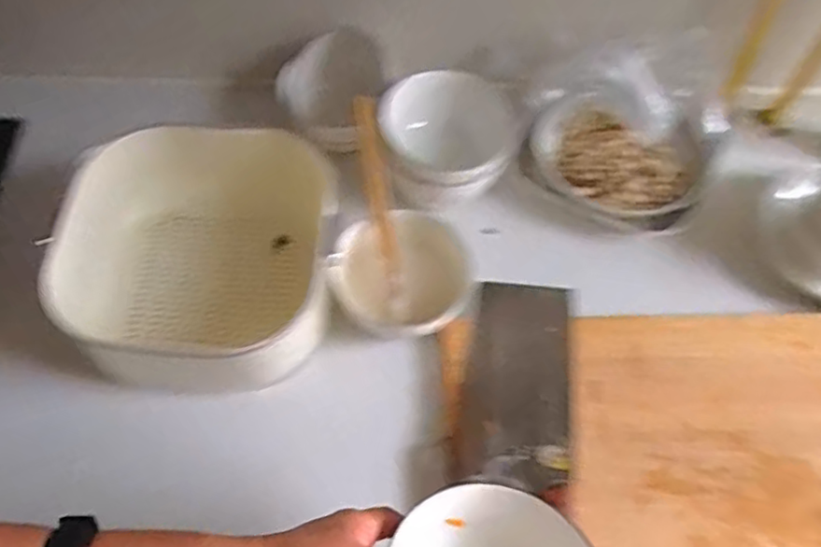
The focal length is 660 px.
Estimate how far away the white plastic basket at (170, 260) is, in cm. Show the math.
Endpoints: (38, 278), (326, 278)
Physical span ≈ 29.5 cm
Apparent span = 326 - 38 = 288 px
Distance from the camera = focal length × physical span / apparent span = 660 × 29.5 / 288 = 67.6 cm
